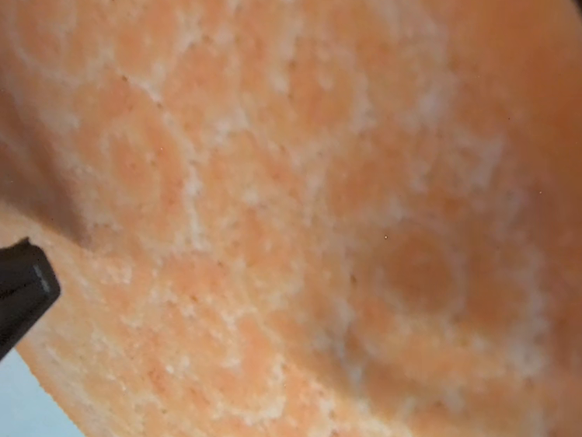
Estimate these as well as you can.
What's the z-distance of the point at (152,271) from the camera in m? 0.143 metres
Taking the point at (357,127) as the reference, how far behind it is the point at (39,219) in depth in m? 0.090 metres
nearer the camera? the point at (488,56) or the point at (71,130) The point at (488,56)
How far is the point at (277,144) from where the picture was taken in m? 0.094 metres
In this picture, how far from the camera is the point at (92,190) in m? 0.143 metres
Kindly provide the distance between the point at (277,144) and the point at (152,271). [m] 0.062 metres
